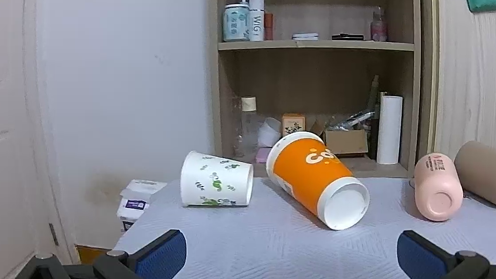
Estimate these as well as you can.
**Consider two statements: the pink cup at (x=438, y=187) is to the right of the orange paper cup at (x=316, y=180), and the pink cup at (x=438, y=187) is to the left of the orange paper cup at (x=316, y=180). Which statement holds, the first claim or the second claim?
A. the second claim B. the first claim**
B

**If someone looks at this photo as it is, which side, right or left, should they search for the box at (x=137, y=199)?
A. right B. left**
B

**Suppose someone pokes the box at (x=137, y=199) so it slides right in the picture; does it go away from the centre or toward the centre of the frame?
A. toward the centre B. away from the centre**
A

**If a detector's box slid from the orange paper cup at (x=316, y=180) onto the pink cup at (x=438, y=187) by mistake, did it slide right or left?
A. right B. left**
A

